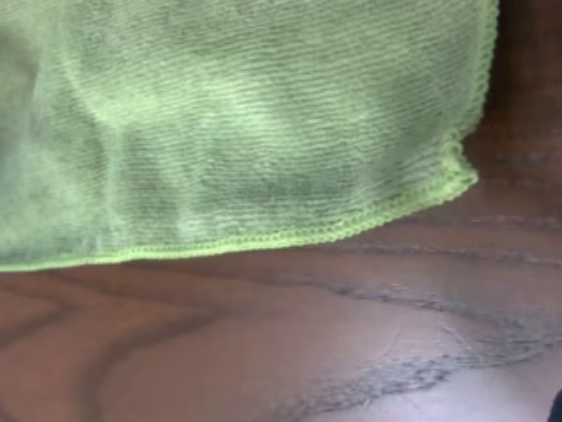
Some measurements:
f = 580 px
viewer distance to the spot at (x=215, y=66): 184mm
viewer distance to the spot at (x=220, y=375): 199mm
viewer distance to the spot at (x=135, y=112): 205mm
